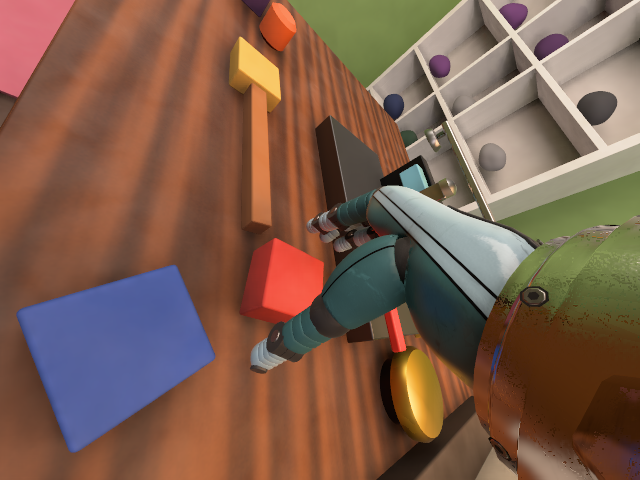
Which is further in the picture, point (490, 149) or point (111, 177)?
point (490, 149)

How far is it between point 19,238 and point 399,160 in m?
0.630

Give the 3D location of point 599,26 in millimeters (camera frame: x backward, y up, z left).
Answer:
(-1008, 907, -1188)

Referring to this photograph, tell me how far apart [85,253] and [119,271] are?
1.6 cm

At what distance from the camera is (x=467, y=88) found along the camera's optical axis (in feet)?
4.865

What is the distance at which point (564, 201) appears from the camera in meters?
1.408

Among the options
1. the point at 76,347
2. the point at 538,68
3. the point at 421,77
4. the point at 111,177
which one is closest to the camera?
the point at 76,347

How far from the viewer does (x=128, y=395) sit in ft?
0.286

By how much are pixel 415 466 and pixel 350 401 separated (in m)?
0.076

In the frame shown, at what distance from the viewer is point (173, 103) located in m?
0.183

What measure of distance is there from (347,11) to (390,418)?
8.749ft

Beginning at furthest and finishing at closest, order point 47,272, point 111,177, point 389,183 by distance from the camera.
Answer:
point 389,183 → point 111,177 → point 47,272

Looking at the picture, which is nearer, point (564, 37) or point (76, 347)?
point (76, 347)

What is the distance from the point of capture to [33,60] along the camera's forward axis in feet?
2.427

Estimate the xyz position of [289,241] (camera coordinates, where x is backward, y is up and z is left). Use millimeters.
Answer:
(-218, -1, 28)

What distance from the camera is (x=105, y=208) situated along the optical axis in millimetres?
128

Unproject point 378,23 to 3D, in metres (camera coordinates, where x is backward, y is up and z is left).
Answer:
(-2.037, 1.860, -0.503)

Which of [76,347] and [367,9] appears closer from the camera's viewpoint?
[76,347]

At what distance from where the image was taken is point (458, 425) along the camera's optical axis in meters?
0.270

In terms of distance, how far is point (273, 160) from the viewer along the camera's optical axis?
9.61 inches

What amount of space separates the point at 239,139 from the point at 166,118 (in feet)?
0.196

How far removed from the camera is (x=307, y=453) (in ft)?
0.516

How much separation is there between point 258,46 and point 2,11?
3.573ft
